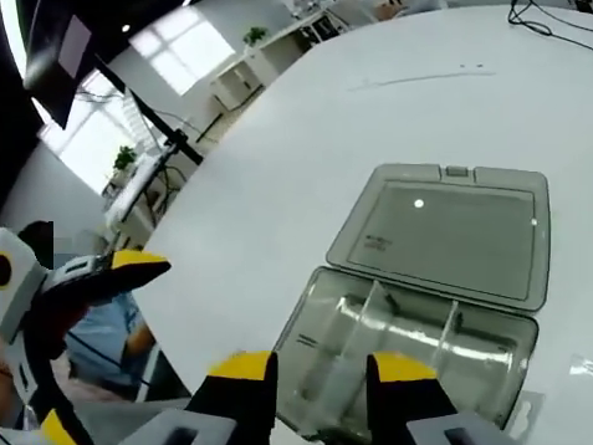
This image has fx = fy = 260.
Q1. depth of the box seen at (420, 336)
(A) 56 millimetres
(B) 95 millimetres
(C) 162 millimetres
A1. C

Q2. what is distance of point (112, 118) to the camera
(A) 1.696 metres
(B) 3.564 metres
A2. B

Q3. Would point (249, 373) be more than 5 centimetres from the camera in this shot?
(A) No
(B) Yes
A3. B

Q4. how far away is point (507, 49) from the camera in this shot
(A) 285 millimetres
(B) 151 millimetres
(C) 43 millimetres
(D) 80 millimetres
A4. A

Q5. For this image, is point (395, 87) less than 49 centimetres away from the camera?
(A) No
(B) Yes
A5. B

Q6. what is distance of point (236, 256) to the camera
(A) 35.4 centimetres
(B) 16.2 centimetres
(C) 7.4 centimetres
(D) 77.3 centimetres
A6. A

